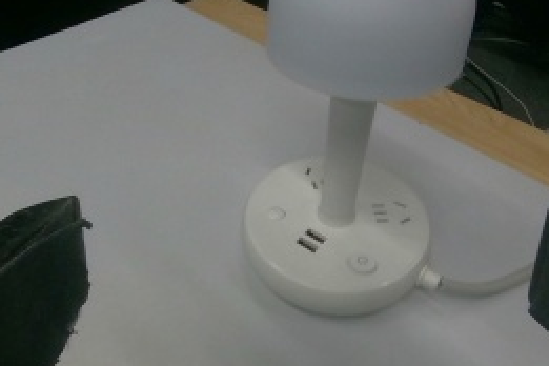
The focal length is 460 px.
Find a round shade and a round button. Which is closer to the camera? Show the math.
Round shade: pixel (371, 7), depth ≈ 16.3 cm
Round button: pixel (360, 263), depth ≈ 26.0 cm
Comparison: 16.3 < 26.0
Answer: round shade
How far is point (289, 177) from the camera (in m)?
0.312
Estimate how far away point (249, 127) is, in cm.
40.4
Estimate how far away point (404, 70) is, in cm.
17.3
